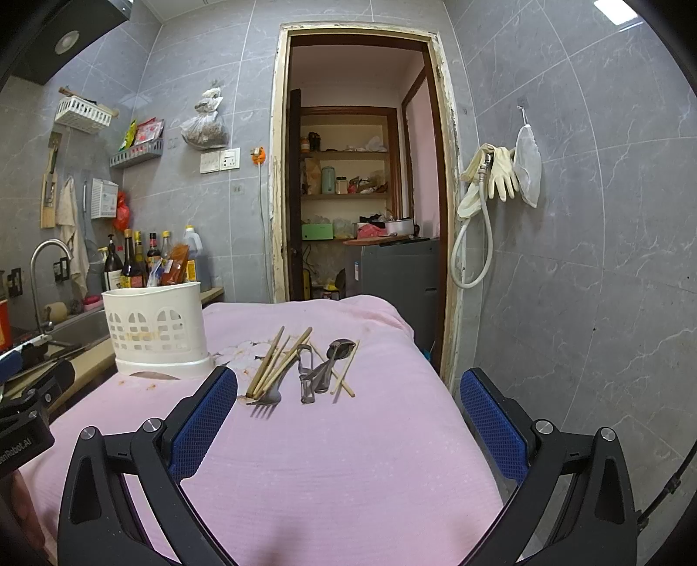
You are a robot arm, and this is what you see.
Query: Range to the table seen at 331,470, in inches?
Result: about 7.1 in
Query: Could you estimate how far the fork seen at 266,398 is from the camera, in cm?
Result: about 28.9 cm
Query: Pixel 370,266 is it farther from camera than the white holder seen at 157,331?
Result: yep
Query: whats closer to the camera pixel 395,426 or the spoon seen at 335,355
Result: pixel 395,426
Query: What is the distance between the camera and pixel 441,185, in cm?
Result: about 106.5 cm
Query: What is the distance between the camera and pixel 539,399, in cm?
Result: about 63.5 cm
